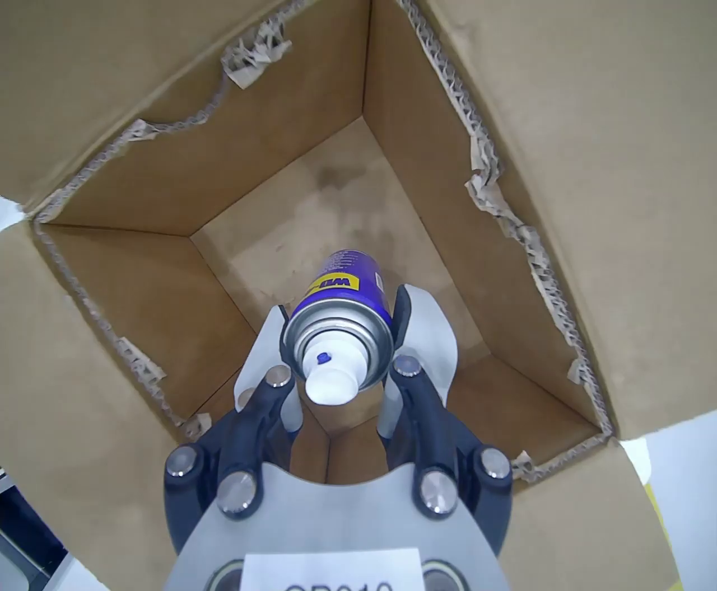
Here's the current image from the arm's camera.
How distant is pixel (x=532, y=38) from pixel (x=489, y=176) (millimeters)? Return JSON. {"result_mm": 60}
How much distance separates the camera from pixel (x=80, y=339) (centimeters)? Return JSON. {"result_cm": 14.7}
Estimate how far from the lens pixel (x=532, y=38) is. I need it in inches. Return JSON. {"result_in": 4.2}
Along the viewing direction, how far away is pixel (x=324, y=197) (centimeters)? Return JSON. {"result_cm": 27.9}
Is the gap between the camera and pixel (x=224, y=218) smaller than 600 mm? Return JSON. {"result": true}
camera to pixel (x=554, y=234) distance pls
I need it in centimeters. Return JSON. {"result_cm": 12.8}
